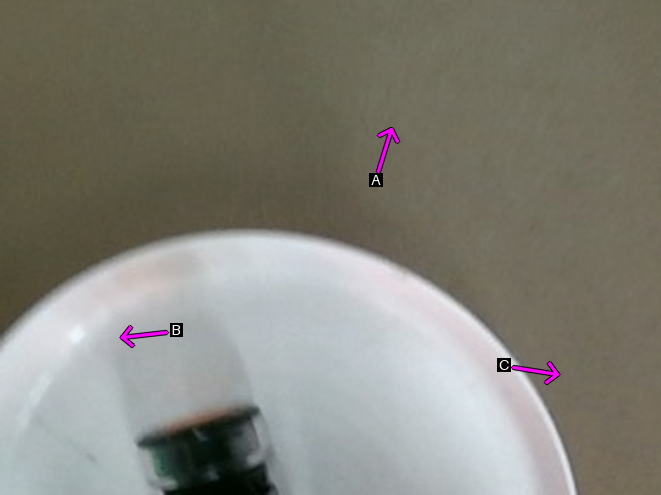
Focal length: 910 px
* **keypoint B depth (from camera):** 26.7 centimeters.
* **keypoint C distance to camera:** 26.5 centimeters.
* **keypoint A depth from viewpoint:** 27.0 centimeters.
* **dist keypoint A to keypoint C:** 8.8 centimeters.
